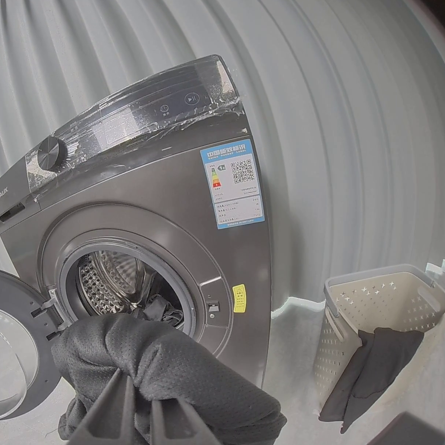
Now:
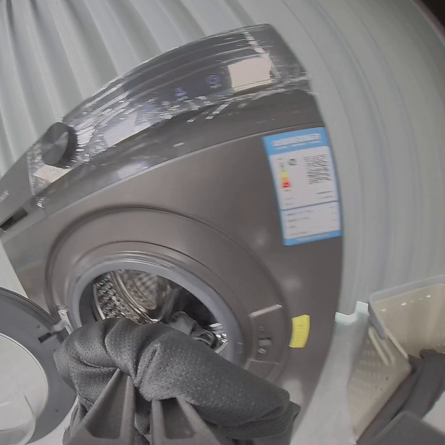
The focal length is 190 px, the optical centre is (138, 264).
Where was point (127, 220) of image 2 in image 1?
[104, 212]
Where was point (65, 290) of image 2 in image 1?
[54, 271]
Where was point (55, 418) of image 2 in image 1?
[44, 388]
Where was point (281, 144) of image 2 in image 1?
[213, 155]
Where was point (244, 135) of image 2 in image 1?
[186, 150]
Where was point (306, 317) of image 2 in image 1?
[242, 286]
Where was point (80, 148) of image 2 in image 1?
[68, 157]
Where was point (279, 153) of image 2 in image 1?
[212, 161]
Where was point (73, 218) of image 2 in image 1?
[62, 211]
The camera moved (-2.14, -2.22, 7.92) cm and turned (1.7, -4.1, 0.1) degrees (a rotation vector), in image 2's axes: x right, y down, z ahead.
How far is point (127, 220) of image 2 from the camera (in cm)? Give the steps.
Same point in image 1: (104, 212)
Lens distortion: small
Without the rotation = (104, 212) rotated by (-1.7, 4.1, -0.1) degrees = (118, 219)
Shift in x = 118 - 127 = -9 px, too small to triangulate
Depth by eye ≈ 24.2 cm
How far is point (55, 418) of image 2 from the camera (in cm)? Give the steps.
Same point in image 1: (44, 388)
Lens distortion: too large to triangulate
Depth by eye ≈ 38.1 cm
